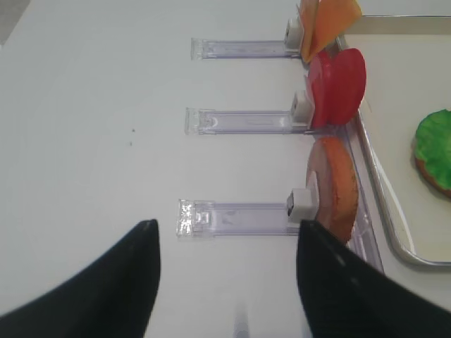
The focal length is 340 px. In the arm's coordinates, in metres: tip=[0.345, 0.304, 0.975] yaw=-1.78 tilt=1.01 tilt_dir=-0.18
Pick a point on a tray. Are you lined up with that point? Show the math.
Tray: pixel (404, 91)
Spot straight below the gripper: (236, 334)
Offset right in the picture ~ 0.220 m
Offset up in the picture ~ 0.273 m
Picture right, in the arm's axes = (cos(yaw), sin(yaw)) = (cos(-1.78), sin(-1.78)) = (-0.208, -0.978)
Picture up, in the arm's axes = (-sin(yaw), cos(yaw)) = (0.978, -0.208)
Move = offset right * picture right + offset up * picture up = 0.220 * (-0.208, -0.978) + 0.273 * (0.978, -0.208) = (0.221, -0.272) m
Target = tip + move = (0.345, 0.304) + (0.221, -0.272) = (0.566, 0.032) m
Length of the move = sqrt(0.221**2 + (-0.272)**2) = 0.350 m
Lined up (within 0.02 m)? 0.350 >= 0.02, so no
